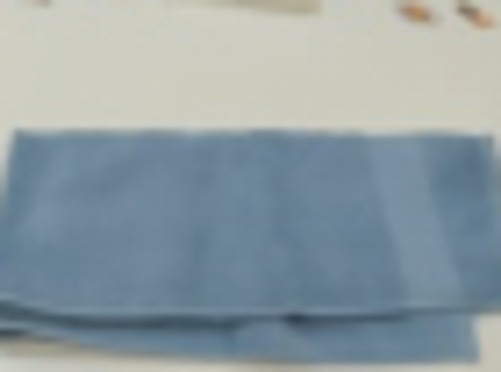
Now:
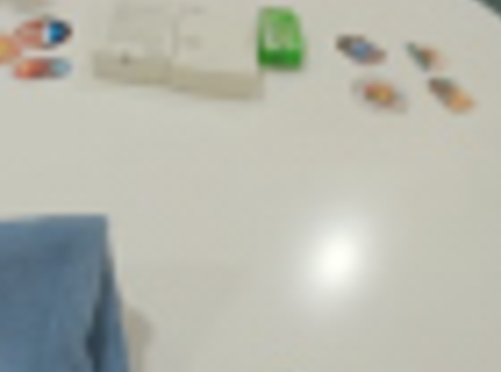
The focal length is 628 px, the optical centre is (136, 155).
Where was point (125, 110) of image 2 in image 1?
[207, 19]
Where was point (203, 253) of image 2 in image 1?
[289, 116]
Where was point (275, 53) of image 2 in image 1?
out of view
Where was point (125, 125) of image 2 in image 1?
[209, 29]
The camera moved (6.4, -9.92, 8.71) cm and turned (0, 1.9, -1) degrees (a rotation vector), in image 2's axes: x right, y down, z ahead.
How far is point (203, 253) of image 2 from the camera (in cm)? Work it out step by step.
Same point in image 1: (289, 116)
Lens distortion: small
With the camera's turn undone = (289, 116) rotated by (0, -1.9, 1) degrees = (268, 119)
Parallax in y = 119 - 253 = -134 px
Pixels from centre = 119 - 155 = -36 px
Depth = (focal length × move down - pixels from centre × move ahead) / parallax = (628 × (-9.92) - (-36) × 8.71) / (-134) = (-6229.76 - (-313.56)) / (-134) = -5916.2 / (-134) = 44.2 cm
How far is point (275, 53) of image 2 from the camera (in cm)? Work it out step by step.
Same point in image 1: out of view, so can't triangulate
Estimated depth ≈ 59.6 cm
